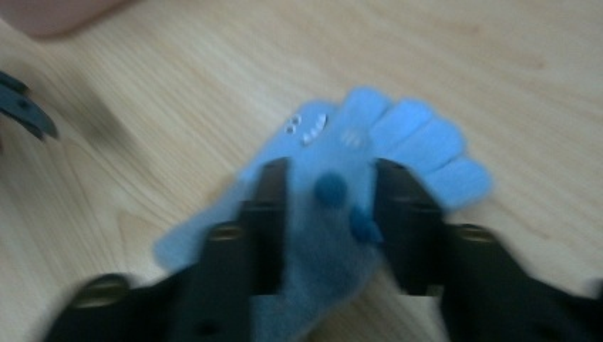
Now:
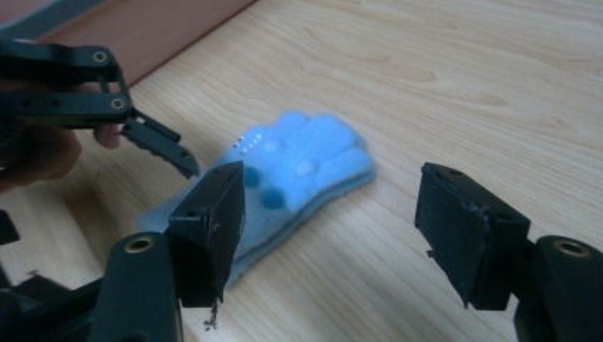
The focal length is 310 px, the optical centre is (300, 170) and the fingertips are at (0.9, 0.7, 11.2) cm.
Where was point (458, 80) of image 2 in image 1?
[574, 73]
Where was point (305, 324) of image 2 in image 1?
out of view
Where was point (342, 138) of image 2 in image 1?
[447, 142]
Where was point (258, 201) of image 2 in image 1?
[346, 228]
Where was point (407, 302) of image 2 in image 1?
out of view
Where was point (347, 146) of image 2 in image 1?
[456, 154]
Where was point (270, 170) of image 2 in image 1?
[355, 177]
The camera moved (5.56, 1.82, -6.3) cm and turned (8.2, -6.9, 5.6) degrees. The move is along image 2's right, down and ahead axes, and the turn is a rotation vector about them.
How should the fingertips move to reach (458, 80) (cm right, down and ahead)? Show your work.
In image 1: (574, 73)
Lens distortion: small
Without the rotation = (574, 73) rotated by (-8.2, 6.9, -5.6) degrees = (624, 81)
Parallax in x = 624 - 458 = 166 px
Pixels from centre = 624 - 300 = 324 px
Depth = (focal length * move right - pixels from centre * move ahead) / parallax = (310 * 5.56 - 324 * (-6.3)) / 166 = (1723.6 - (-2041.2)) / 166 = 3764.8 / 166 = 22.7 cm
Right of the camera = (x - centre x) * depth / focal length = (458 - 300) * 22.7 / 310 = 11.6 cm
Down from the camera = (y - centre y) * depth / focal length = (80 - 170) * 22.7 / 310 = -6.6 cm
Offset = (right, down, depth) - fingertips = (11.6, -6.6, 22.7) - (0.9, 0.7, 11.2) = (10.7, -7.3, 11.5) cm
Would closing now pinch that exact spot? no
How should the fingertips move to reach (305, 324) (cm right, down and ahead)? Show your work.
In image 1: out of view, so can't triangulate
Depth by eye: about 15.5 cm
Right of the camera = (x - centre x) * depth / focal length = (305 - 300) * 15.5 / 310 = 0.2 cm
Down from the camera = (y - centre y) * depth / focal length = (324 - 170) * 15.5 / 310 = 7.7 cm
Offset = (right, down, depth) - fingertips = (0.2, 7.7, 15.5) - (0.9, 0.7, 11.2) = (-0.7, 7.0, 4.3) cm
Would closing now pinch that exact spot? no
